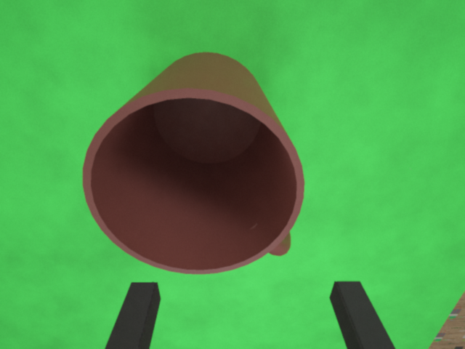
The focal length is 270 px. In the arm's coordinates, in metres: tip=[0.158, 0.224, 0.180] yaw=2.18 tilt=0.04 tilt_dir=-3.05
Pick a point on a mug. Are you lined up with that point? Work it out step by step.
Mug: pixel (195, 171)
Where the gripper would land: (233, 154)
Error right in the image ≈ -0.029 m
Error up in the image ≈ -0.007 m
Image right, in the arm's axes = (cos(yaw), sin(yaw)) = (cos(2.18), sin(2.18)) = (-0.572, 0.820)
Image up, in the arm's axes = (-sin(yaw), cos(yaw)) = (-0.820, -0.572)
Move = error right · image right + error up · image up = -0.029 · (-0.572, 0.820) + (-0.007) · (-0.820, -0.572) = (0.022, -0.020) m
Target = tip + move = (0.158, 0.224) + (0.022, -0.020) = (0.180, 0.204) m
Distance to move = √(0.022² + (-0.020)²) = 0.030 m
Lined up (within 0.02 m)? 0.030 ≥ 0.02, so no
